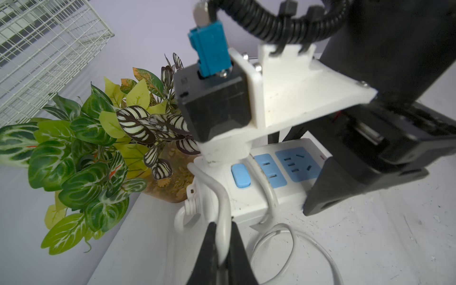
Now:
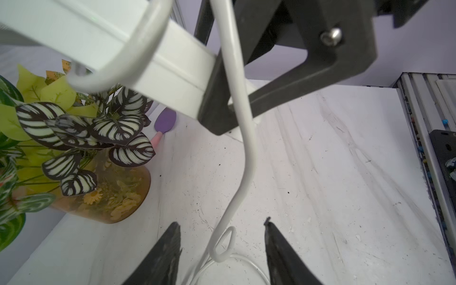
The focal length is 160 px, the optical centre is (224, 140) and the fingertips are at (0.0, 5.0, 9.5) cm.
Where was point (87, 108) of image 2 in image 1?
[157, 107]
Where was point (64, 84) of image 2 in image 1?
[141, 89]
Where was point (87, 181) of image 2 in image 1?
[165, 167]
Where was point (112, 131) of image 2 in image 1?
[184, 124]
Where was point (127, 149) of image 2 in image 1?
[189, 139]
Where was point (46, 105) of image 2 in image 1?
[134, 108]
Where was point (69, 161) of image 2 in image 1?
[155, 151]
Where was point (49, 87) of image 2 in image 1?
[131, 93]
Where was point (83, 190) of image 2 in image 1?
[165, 174]
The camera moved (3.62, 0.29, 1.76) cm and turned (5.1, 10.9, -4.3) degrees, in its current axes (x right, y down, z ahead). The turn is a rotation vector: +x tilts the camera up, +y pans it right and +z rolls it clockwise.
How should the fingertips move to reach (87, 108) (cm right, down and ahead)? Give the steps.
Same point in image 1: (157, 107)
Lens distortion: small
Without the rotation = (157, 107) rotated by (-5.1, -10.9, 4.3) degrees = (122, 112)
Parallax in x = 122 − 87 = 35 px
Pixels from centre = 122 − 224 = -102 px
Depth = (focal length × move right − pixels from centre × move ahead) / parallax = (160 × 3.62 − (-102) × 1.76) / 35 = (579.2 − (-179.52)) / 35 = 758.72 / 35 = 21.7 cm
Right of the camera ≈ -18.6 cm
Down from the camera ≈ -4.0 cm
Offset = (right, down, depth) − fingertips = (-18.6, -4.0, 21.7) − (0.0, 5.0, 9.5) = (-18.6, -9.0, 12.2) cm
Would the fingertips close on that exact spot? no
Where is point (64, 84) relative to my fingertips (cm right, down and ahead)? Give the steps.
Same point in image 1: (141, 89)
Lens distortion: small
Without the rotation = (141, 89) rotated by (-5.1, -10.9, 4.3) degrees = (105, 91)
Parallax in x = 105 − 64 = 41 px
Pixels from centre = 105 − 224 = -119 px
Depth = (focal length × move right − pixels from centre × move ahead) / parallax = (160 × 3.62 − (-119) × 1.76) / 41 = (579.2 − (-209.44)) / 41 = 788.64 / 41 = 19.2 cm
Right of the camera ≈ -19.3 cm
Down from the camera ≈ -6.3 cm
Offset = (right, down, depth) − fingertips = (-19.3, -6.3, 19.2) − (0.0, 5.0, 9.5) = (-19.3, -11.3, 9.7) cm
Would the fingertips close on that exact spot? no
